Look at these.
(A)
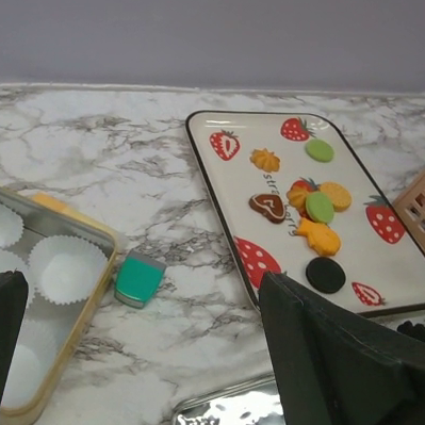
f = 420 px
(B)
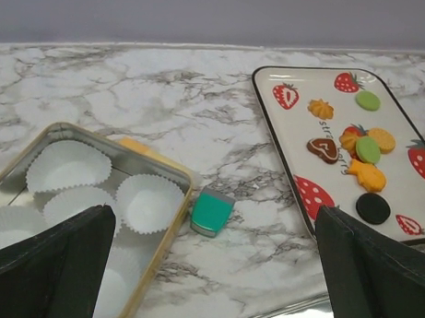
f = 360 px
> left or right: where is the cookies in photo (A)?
right
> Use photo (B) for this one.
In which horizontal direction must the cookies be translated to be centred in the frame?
left
